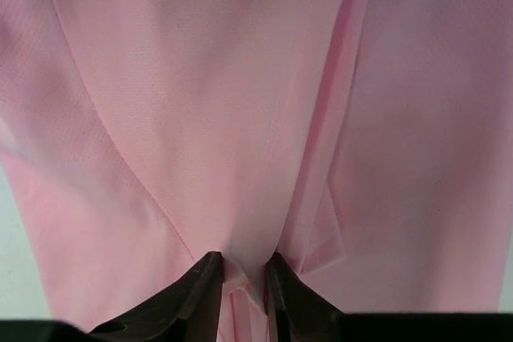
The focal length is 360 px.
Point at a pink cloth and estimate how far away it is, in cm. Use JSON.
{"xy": [343, 131], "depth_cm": 13.9}
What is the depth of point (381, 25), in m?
0.125
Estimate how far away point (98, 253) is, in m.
0.183
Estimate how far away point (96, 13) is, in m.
0.142
